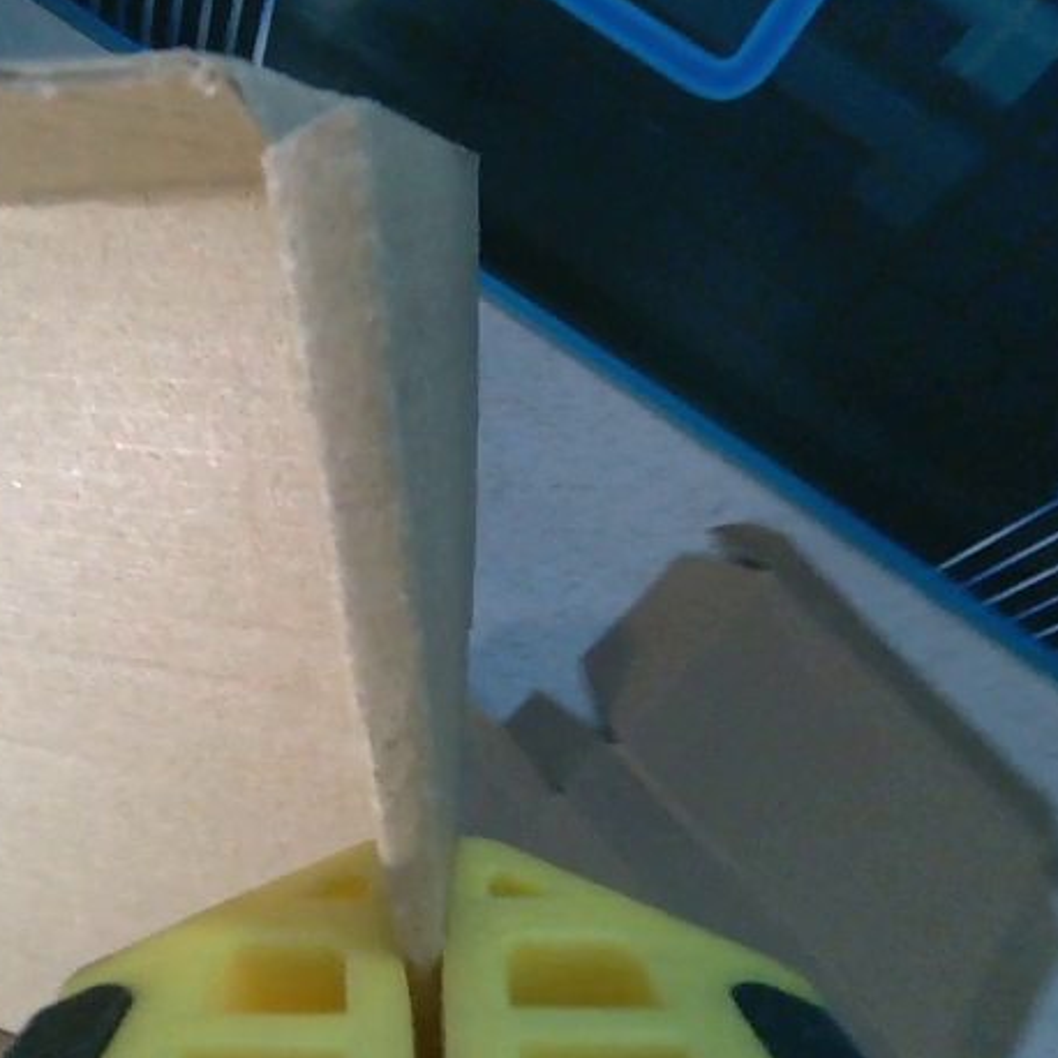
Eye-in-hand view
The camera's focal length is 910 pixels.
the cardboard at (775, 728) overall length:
25.9cm
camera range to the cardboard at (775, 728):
44.1cm
